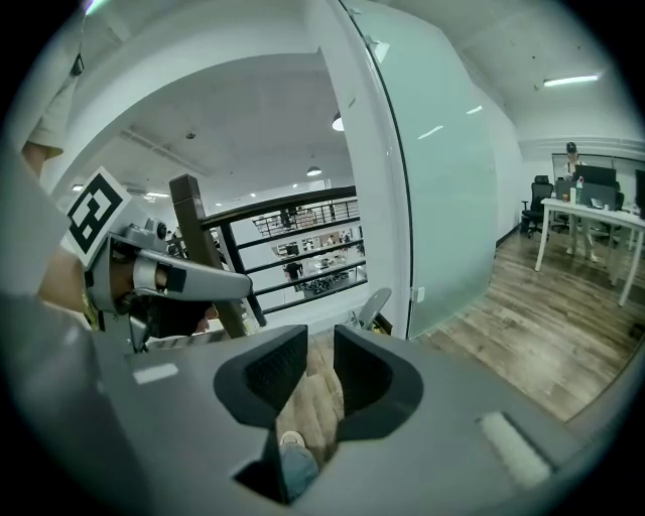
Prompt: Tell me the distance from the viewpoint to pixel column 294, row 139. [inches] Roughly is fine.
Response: 158 inches

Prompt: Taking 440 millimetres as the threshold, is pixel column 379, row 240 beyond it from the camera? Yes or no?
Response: Yes

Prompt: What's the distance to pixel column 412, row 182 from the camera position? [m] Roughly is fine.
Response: 0.58 metres

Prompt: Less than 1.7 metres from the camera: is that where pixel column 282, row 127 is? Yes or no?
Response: No

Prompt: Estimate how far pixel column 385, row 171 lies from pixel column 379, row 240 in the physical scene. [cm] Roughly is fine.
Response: 37 centimetres

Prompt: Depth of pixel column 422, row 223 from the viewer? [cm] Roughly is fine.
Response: 64 centimetres

